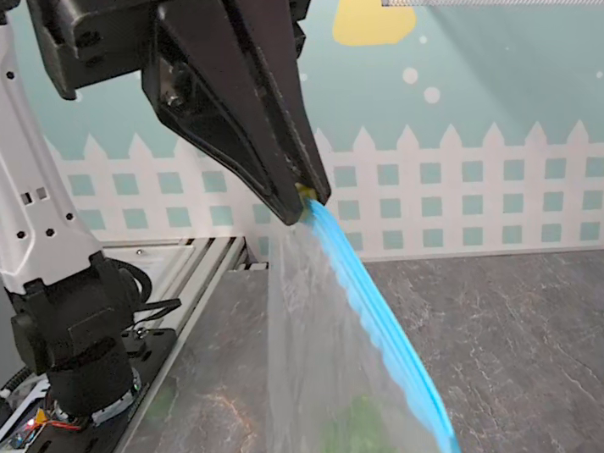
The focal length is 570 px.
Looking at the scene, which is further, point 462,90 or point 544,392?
point 462,90

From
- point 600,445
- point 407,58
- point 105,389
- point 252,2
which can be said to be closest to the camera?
point 252,2

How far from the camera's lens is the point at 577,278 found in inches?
26.06

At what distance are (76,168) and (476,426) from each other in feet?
2.122

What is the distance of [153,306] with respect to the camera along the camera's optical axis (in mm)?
717

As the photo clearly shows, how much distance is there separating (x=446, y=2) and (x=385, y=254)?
0.404 metres

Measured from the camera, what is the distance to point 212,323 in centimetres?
72.5

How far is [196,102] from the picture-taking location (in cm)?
24.6

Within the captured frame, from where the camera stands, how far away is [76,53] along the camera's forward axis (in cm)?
21.7

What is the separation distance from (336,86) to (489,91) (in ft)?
0.669

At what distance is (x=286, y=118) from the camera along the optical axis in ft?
0.732

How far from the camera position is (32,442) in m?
0.600

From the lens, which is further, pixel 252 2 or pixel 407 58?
pixel 407 58

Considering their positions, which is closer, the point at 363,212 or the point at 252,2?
the point at 252,2

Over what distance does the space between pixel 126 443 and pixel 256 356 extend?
13.6cm

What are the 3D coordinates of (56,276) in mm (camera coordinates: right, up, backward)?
(-182, -36, -534)

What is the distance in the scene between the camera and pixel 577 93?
69.8 centimetres

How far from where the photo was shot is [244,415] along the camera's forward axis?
0.589 metres

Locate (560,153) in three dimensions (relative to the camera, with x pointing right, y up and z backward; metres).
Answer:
(0.364, 0.097, -0.740)

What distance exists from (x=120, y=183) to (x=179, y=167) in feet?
0.282

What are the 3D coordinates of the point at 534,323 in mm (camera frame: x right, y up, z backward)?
(265, -106, -610)

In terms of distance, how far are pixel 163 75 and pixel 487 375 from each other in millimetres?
446

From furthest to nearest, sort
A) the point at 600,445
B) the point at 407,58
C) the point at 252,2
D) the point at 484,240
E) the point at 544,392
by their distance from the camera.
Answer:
the point at 484,240 > the point at 407,58 > the point at 544,392 > the point at 600,445 > the point at 252,2
